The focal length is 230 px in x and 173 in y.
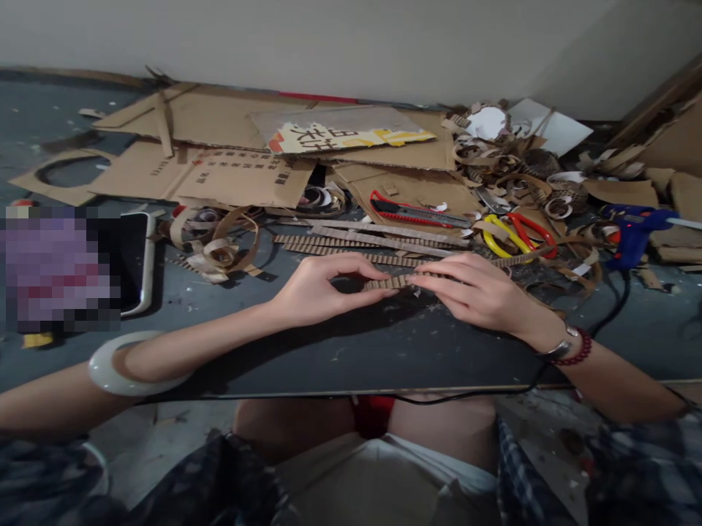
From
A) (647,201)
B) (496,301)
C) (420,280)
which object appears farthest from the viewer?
(647,201)

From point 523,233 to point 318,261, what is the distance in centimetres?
28.8

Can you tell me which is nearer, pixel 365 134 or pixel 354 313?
pixel 354 313

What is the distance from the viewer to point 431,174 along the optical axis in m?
0.35

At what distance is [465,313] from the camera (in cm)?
19.4

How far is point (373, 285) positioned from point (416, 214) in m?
0.15

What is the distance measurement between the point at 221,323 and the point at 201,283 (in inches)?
4.06

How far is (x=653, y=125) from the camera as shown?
12.70 inches

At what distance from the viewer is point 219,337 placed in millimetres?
206

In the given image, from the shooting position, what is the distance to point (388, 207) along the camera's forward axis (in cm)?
29.8

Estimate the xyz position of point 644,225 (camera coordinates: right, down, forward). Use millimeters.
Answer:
(368, -63, 233)

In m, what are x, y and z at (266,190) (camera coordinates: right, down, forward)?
(-0.104, -0.123, 0.317)

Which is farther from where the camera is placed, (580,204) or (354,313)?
(580,204)

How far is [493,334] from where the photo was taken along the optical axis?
243 mm

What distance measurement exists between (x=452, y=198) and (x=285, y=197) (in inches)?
9.22

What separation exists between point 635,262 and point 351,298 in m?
0.39

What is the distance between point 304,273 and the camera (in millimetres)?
204

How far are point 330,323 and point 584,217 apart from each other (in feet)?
1.43

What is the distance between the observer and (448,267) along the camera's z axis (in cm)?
18.9

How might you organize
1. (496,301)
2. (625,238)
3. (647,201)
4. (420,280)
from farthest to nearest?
(647,201), (625,238), (420,280), (496,301)

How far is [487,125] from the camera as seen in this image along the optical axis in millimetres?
349

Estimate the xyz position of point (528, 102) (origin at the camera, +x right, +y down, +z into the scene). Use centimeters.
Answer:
(34.0, -41.1, 39.4)

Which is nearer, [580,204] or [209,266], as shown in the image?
[209,266]
